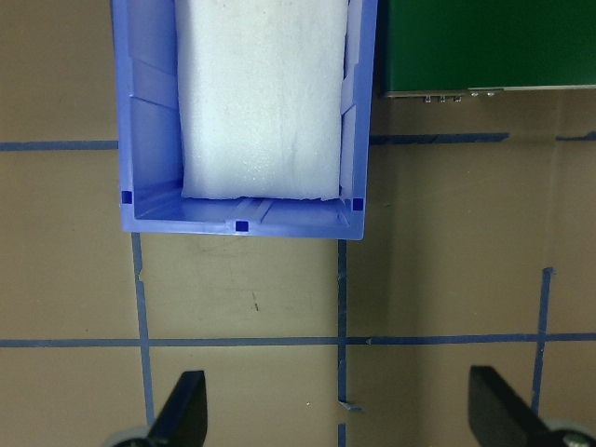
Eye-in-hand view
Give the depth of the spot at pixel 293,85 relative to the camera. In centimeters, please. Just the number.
43.6
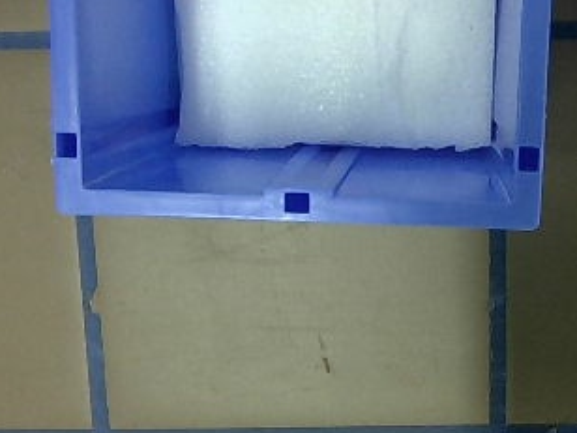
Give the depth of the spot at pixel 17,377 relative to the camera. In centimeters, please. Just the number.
55.7
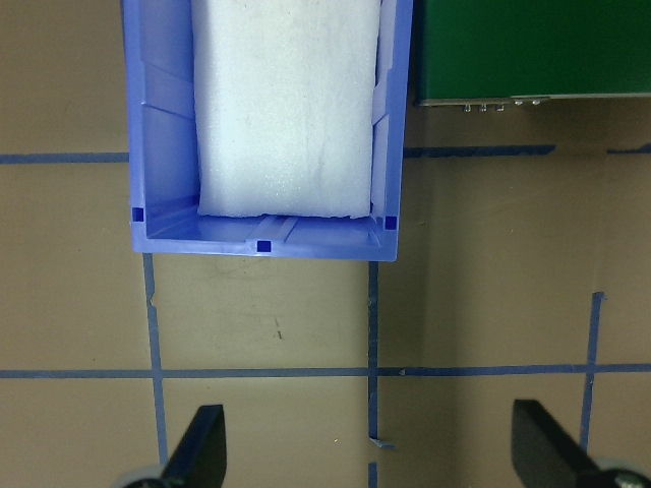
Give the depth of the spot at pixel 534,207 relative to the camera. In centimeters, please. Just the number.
49.0
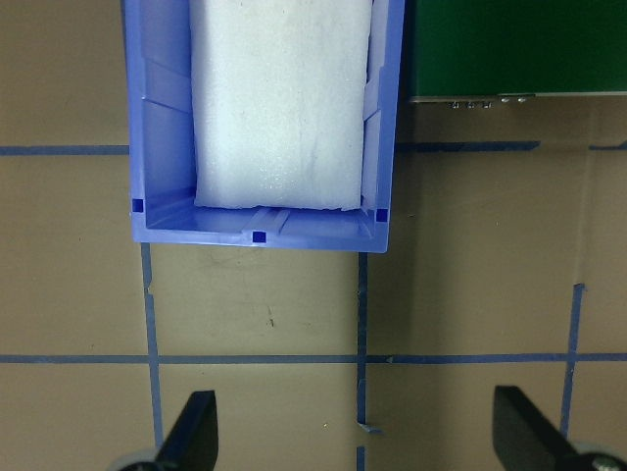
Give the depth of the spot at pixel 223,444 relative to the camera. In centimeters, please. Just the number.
54.6
